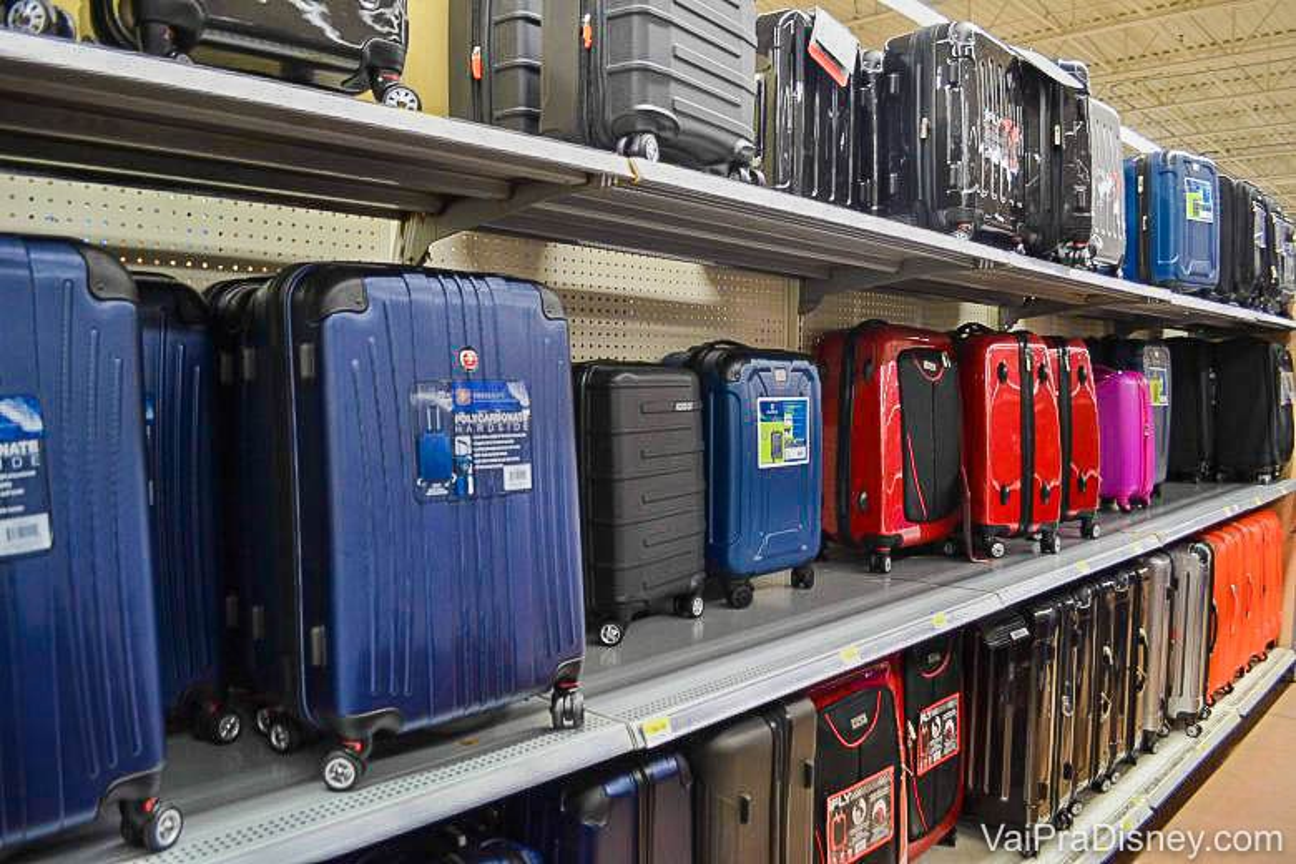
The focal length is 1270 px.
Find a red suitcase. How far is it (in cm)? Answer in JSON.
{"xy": [889, 437], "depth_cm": 330.8}
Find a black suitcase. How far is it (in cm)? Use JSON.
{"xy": [640, 490], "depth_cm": 261.2}
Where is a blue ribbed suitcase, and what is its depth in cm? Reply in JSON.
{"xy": [416, 499], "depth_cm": 199.9}
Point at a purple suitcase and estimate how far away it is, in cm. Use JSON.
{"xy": [1125, 437], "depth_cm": 437.6}
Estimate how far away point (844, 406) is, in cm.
336.2
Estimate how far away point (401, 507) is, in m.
1.983
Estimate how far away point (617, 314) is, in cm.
307.0
